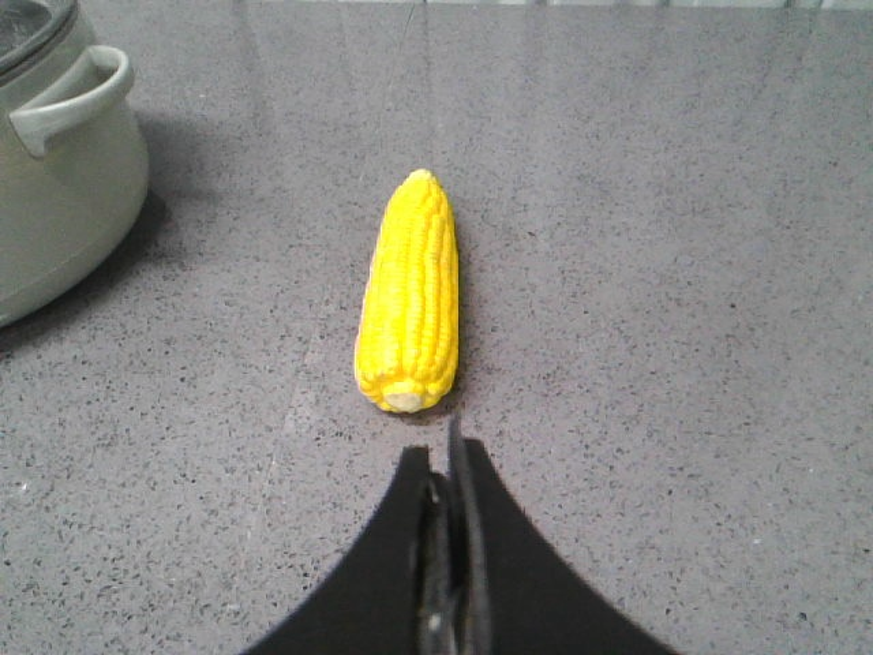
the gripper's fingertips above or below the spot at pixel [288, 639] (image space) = above
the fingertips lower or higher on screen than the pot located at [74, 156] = lower
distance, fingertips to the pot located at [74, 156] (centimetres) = 32.7
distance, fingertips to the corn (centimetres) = 20.5
